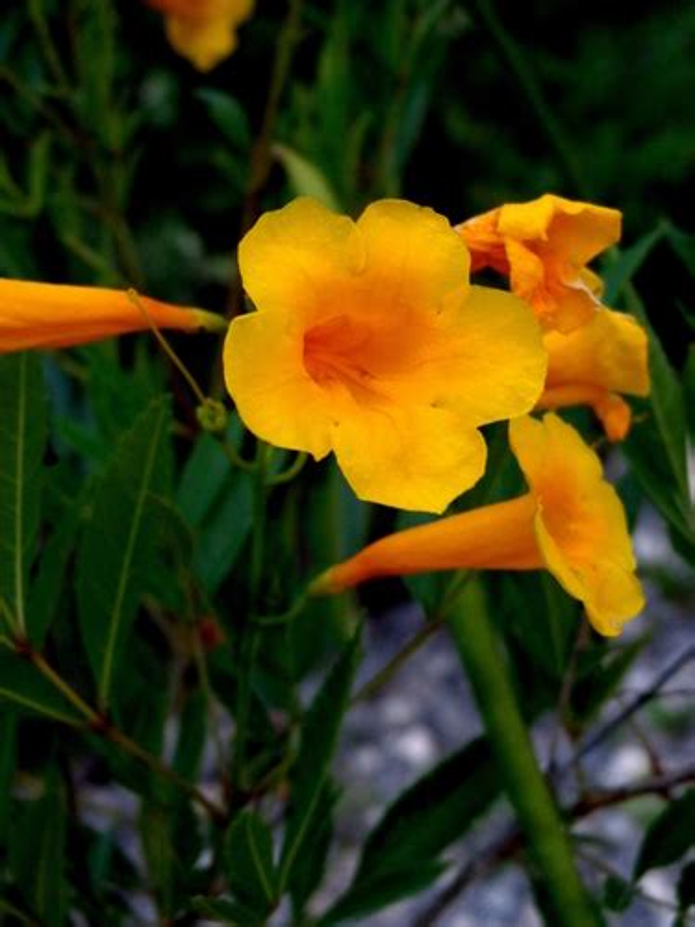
What's the distance to the green leaf seen at (x=119, y=544) from the camera position? Report lengths in millimetres. Digits only.
Answer: 331
Along the viewing direction, how far away is the green stem seen at (x=251, y=623)? Report lengths in millimetres. Digits only.
Answer: 339
